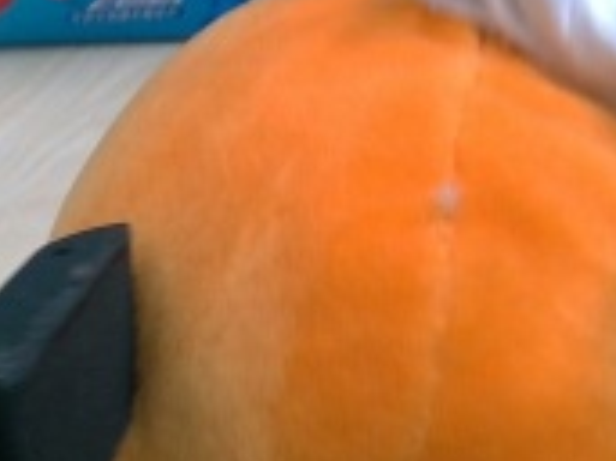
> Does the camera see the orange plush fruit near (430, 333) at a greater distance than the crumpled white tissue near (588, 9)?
Nope.
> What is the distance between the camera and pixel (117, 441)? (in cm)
8.5 centimetres.
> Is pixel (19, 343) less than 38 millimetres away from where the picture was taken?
Nope.
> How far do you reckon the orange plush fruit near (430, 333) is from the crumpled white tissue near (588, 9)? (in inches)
2.0 inches.
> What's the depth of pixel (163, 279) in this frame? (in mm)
90 millimetres.
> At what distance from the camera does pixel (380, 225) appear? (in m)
0.081 metres.
